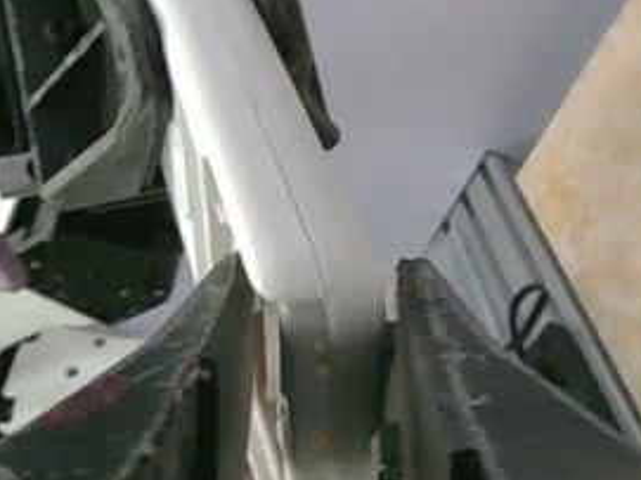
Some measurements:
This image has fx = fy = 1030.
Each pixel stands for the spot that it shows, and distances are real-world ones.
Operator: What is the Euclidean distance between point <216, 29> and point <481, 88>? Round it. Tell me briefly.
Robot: Close to 0.66 m.
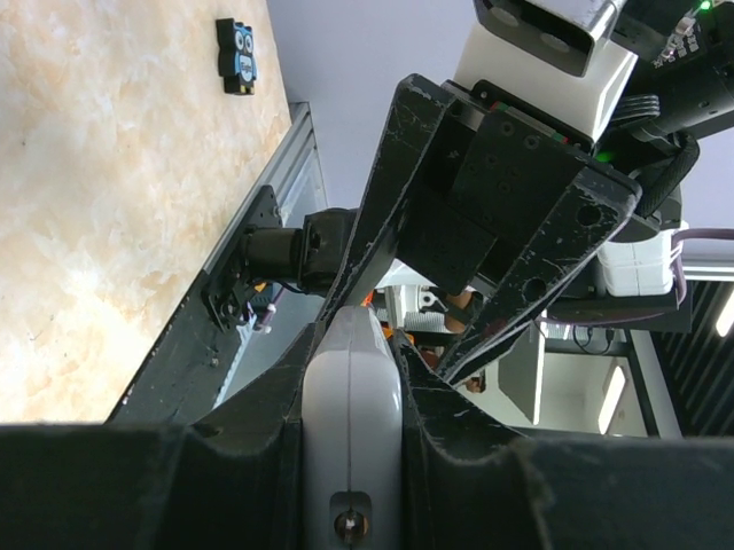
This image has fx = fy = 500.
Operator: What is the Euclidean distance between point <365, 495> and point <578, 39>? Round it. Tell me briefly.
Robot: Close to 0.14 m.
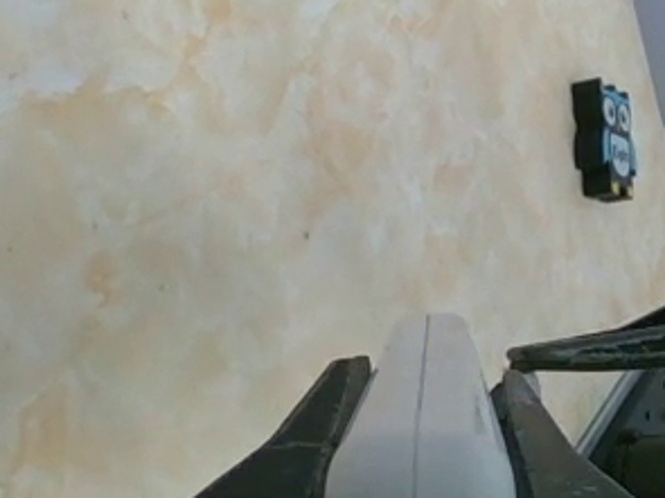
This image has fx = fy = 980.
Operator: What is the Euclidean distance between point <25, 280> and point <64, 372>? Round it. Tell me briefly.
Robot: Close to 0.03 m.
